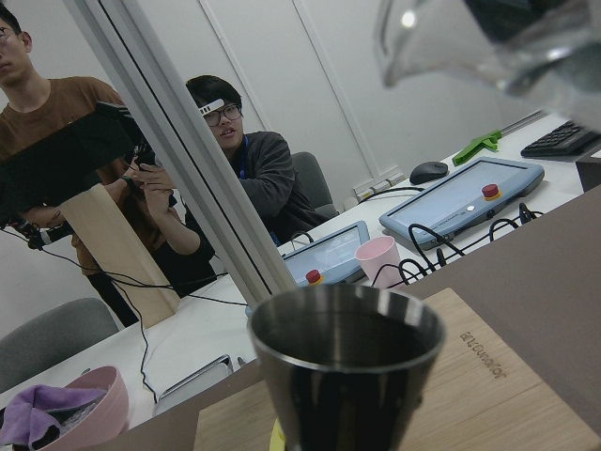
Camera-to-spot at pixel (133, 367) range? No need to be exact.
1011 mm
Using depth, how far is the spot at pixel (134, 410) from the spot at pixel (236, 383)? No need to be exact.
397 mm
I'd like the distance from the camera to the spot at pixel (442, 423). No need to be exact.
346 mm
I want the one farther from the camera, the spot at pixel (431, 295) or the spot at pixel (100, 322).
the spot at pixel (100, 322)
The spot at pixel (133, 367) to the spot at pixel (100, 322), how far? No need to be exact.
356 mm
does the spot at pixel (236, 383) exceed 1000 mm in distance from the camera
no
